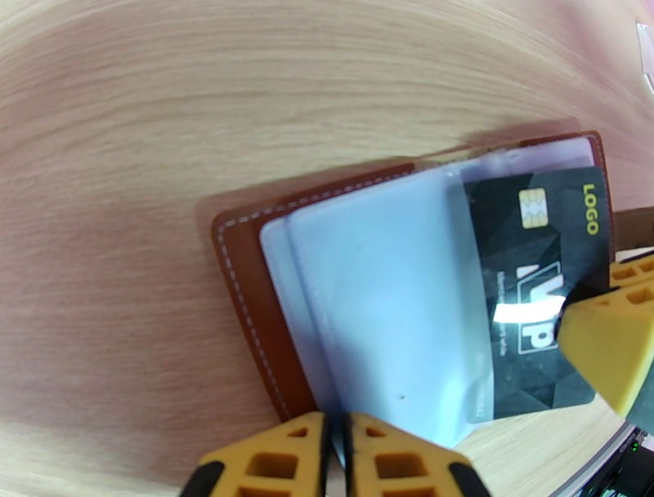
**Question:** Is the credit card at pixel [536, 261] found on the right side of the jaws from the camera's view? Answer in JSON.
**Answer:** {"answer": true}

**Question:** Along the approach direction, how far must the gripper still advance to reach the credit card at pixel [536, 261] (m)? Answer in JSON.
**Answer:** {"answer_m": 0.023}

